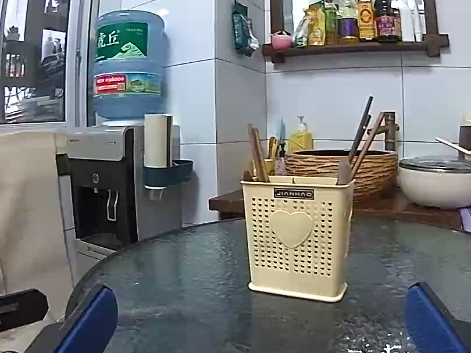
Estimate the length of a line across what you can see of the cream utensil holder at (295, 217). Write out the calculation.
True span ≈ 13.5 cm
Opposite edges: (247, 233), (347, 241)
Span in the image = sqrt((347 - 247)^2 + (241 - 233)^2) = 100 px
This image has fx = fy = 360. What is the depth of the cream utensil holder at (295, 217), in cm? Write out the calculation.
Depth = focal length * true span / span in the image = 360 * 13.5 / 100 = 48.6 cm
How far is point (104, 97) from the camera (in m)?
1.124
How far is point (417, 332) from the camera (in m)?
0.102
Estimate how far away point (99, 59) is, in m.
1.107
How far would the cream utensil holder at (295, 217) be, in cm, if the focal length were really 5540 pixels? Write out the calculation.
Depth = focal length * true span / span in the image = 5540 * 13.5 / 100 = 747.9 cm
